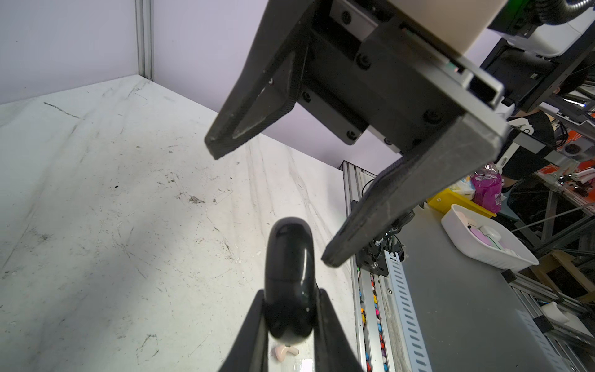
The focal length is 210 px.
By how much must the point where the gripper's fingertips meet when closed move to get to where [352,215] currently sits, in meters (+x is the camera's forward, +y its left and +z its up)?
(0.014, -0.032, 0.035)

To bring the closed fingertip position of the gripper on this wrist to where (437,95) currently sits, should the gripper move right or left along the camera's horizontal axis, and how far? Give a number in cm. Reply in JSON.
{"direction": "right", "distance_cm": 6.2}

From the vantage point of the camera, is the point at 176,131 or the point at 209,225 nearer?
the point at 209,225

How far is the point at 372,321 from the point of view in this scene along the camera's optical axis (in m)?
0.355

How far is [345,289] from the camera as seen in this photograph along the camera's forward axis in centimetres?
37.8

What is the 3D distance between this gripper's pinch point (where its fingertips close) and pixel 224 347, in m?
0.224

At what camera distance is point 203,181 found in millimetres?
434

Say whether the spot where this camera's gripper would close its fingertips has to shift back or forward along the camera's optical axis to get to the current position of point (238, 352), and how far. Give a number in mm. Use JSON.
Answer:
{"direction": "back", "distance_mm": 32}

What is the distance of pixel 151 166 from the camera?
0.408 m

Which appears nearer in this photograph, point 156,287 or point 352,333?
point 156,287

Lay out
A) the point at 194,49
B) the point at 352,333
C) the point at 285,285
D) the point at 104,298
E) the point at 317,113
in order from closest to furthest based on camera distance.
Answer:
1. the point at 285,285
2. the point at 317,113
3. the point at 104,298
4. the point at 352,333
5. the point at 194,49

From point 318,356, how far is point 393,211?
58mm

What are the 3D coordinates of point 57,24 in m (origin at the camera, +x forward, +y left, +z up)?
(0.433, 0.486, 0.309)

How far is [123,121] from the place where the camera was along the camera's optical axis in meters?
0.468

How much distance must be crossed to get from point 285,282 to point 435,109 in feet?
0.307

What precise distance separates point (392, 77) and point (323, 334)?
102 millimetres

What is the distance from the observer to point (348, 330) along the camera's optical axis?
32.6 cm

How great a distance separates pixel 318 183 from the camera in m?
0.596

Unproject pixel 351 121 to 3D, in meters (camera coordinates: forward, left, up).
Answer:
(0.134, -0.038, 0.036)

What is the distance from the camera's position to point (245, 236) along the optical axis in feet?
1.233

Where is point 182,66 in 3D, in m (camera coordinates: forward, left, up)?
(0.672, 0.348, 0.350)

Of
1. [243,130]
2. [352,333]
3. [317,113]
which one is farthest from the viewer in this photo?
[352,333]

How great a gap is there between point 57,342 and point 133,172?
0.247m

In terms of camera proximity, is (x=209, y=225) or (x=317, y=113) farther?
(x=209, y=225)

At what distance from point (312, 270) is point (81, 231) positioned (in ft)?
1.163

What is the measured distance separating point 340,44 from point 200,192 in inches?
14.51

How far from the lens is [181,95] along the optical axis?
65.2cm
